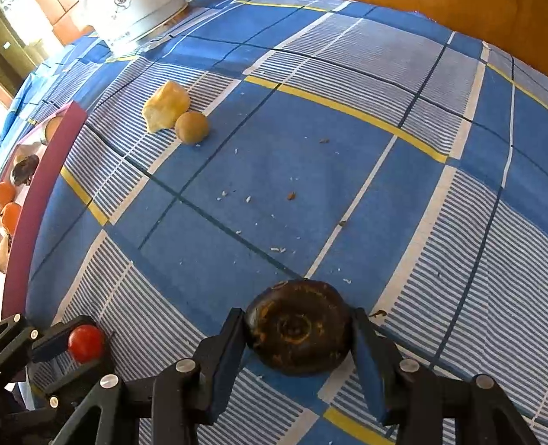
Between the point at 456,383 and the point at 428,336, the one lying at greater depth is the point at 428,336.
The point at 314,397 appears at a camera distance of 4.0 inches.
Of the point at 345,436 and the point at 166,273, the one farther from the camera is the point at 166,273.
